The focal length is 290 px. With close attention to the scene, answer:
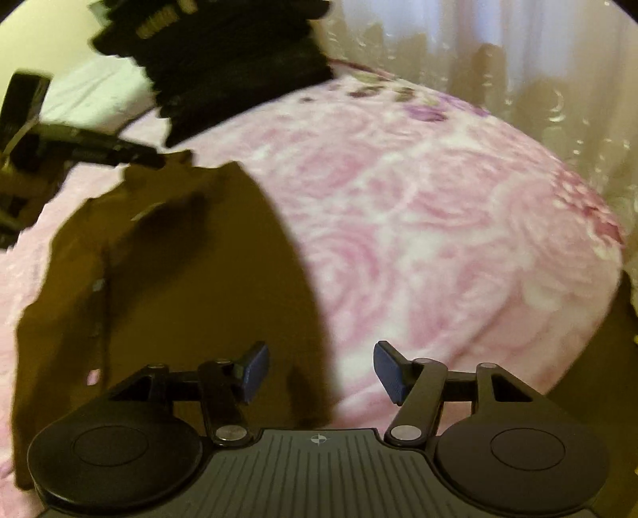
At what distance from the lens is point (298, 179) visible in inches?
12.26

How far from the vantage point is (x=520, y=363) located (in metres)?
0.160

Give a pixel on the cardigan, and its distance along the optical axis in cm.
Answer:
(191, 287), 25.4 cm

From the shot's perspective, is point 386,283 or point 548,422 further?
point 386,283

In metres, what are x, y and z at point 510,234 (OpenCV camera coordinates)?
(0.167, -0.033, 0.213)

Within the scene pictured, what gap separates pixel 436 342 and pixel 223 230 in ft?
0.707

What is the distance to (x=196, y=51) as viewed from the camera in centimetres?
36.3

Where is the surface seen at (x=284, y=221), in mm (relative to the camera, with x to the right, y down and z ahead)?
(-28, -49, 282)

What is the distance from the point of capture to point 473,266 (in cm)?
20.7

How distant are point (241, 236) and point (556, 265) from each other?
0.929ft

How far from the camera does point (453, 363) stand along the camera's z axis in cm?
17.3

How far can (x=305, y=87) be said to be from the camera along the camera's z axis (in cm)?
44.5

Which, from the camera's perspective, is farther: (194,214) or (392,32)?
(392,32)

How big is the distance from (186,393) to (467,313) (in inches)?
7.14

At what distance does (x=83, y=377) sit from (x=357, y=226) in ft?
1.005

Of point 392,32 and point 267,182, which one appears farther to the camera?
point 392,32

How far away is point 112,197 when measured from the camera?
1.247 feet

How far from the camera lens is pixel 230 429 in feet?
0.189
